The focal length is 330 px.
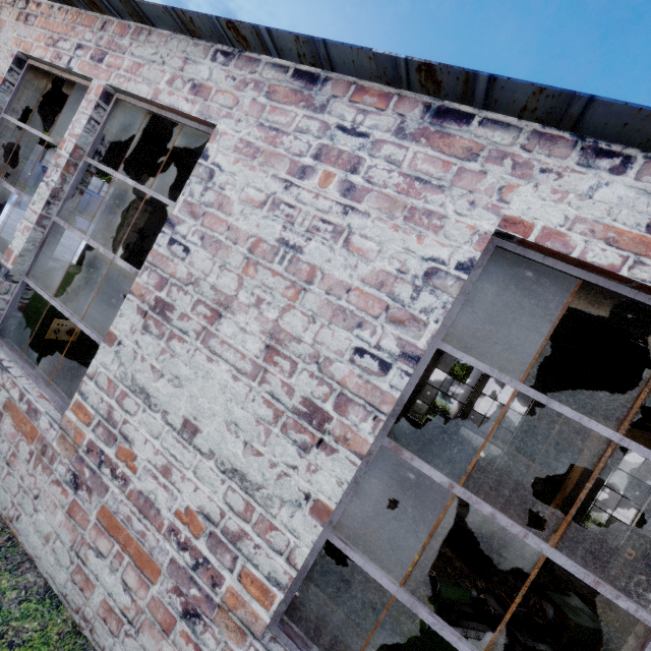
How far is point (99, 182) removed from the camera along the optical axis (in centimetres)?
3616

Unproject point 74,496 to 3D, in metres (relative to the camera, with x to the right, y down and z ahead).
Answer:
(-2.24, 1.53, 2.91)

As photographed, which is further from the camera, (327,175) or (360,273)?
(327,175)

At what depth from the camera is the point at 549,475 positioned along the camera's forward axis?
38.5 feet

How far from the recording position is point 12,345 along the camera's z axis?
3.87 m

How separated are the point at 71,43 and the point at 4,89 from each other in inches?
51.9

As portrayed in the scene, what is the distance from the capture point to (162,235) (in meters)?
3.00

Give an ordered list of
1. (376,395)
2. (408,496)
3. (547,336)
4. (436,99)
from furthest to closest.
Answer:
(408,496) > (547,336) > (436,99) > (376,395)

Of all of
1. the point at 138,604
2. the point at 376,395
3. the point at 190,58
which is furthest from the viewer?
the point at 190,58

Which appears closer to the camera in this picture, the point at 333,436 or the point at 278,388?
the point at 333,436

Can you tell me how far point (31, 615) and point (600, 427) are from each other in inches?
172

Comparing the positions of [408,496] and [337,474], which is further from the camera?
[408,496]

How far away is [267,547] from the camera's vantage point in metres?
2.29

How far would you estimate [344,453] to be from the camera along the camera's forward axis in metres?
2.21

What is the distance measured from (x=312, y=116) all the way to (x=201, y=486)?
3071 mm

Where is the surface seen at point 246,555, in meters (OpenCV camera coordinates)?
(-0.56, 1.65, 2.33)

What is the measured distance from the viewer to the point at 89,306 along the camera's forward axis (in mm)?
4754

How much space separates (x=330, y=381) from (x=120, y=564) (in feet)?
7.65

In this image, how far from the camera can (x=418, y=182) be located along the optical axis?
229 centimetres

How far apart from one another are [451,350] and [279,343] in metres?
1.23

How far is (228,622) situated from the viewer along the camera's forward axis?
231 cm

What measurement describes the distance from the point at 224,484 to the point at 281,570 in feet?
2.30

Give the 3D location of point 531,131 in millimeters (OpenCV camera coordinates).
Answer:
(1330, -1251, 2102)
